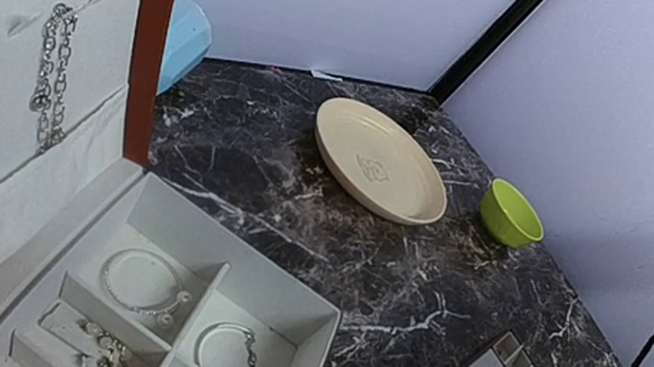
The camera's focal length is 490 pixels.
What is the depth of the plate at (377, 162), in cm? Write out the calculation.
Physical span ~ 19.6 cm
Opposite edges: (321, 106), (435, 220)
Apparent span = sqrt((435 - 321)**2 + (220 - 106)**2) = 161 px
Distance = focal length * physical span / apparent span = 490 * 19.6 / 161 = 59.7 cm
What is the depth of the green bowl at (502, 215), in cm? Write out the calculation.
Physical span ~ 9.8 cm
Opposite edges: (485, 193), (533, 241)
Apparent span = sqrt((533 - 485)**2 + (241 - 193)**2) = 68 px
Distance = focal length * physical span / apparent span = 490 * 9.8 / 68 = 70.6 cm
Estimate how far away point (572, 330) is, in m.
0.70
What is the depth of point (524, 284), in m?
0.68
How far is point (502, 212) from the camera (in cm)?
66.1
